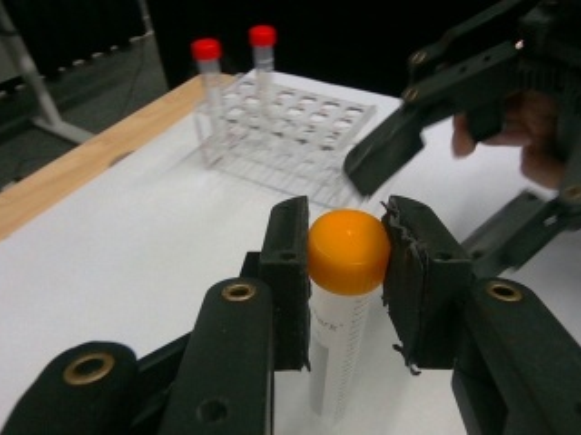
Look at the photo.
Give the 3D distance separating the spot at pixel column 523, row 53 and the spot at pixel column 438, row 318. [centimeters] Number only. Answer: 14.3
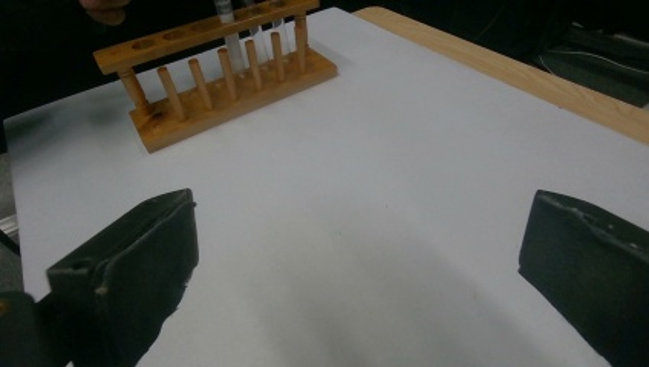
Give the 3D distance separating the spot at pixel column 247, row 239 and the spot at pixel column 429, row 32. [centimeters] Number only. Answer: 46.2
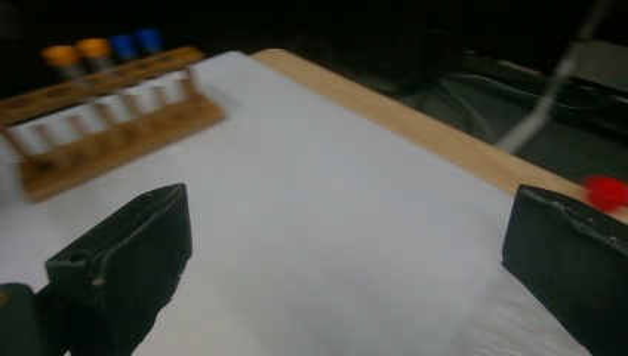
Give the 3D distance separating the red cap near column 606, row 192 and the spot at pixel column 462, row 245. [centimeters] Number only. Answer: 13.6
